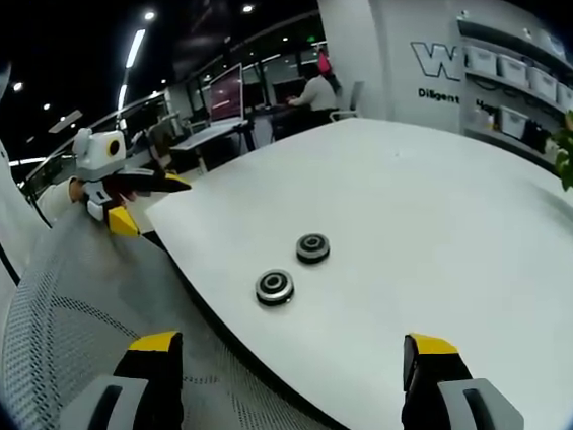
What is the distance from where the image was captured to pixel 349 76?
2.069m

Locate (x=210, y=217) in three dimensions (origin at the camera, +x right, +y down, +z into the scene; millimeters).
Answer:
(-152, 4, 411)

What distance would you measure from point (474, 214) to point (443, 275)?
183 mm

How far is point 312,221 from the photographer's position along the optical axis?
0.340m

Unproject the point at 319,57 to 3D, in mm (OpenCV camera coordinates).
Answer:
(368, -1864, 2002)

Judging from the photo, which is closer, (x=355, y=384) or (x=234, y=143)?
(x=355, y=384)

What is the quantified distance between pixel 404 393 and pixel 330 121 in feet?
7.637

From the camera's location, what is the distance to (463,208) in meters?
0.296

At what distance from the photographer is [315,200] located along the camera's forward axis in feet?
1.286

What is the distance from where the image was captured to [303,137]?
831mm

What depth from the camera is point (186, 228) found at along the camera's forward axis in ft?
1.293

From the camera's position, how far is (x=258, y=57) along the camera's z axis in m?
3.488

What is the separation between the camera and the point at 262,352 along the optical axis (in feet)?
0.572

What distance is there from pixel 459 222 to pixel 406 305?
0.658ft

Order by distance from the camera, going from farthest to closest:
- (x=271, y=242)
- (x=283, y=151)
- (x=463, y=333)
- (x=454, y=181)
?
(x=283, y=151), (x=454, y=181), (x=271, y=242), (x=463, y=333)

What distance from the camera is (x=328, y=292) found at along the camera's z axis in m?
0.222

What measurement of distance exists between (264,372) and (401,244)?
23.0 cm

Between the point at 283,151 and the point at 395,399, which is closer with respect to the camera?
the point at 395,399

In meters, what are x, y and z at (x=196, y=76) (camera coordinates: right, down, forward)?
(-2.098, -3.244, 3.908)

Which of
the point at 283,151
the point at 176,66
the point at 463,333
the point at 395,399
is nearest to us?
the point at 395,399

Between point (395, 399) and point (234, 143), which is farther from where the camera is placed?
point (234, 143)

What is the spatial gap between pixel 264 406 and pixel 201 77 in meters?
5.390

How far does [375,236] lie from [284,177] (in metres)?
0.280
